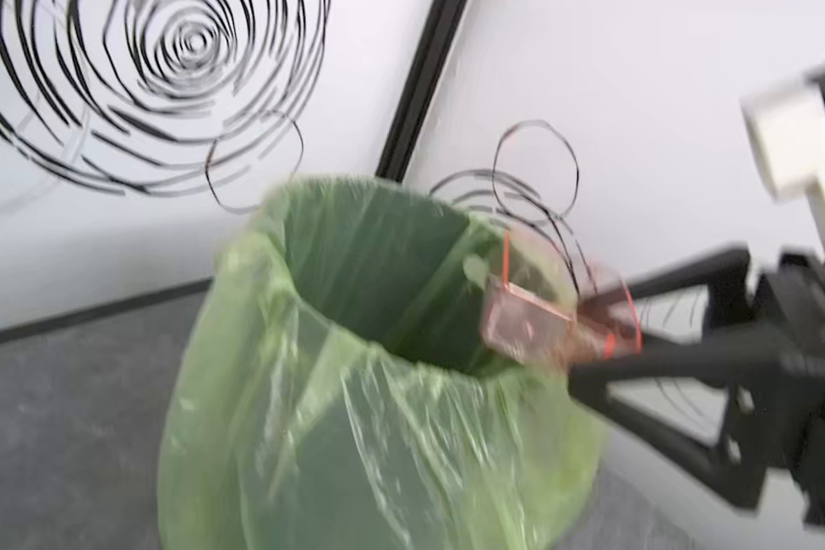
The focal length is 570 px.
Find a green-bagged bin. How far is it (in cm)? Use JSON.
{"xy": [377, 465], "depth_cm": 24.3}
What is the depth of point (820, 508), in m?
0.20
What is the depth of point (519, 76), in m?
0.69
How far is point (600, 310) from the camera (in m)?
0.27
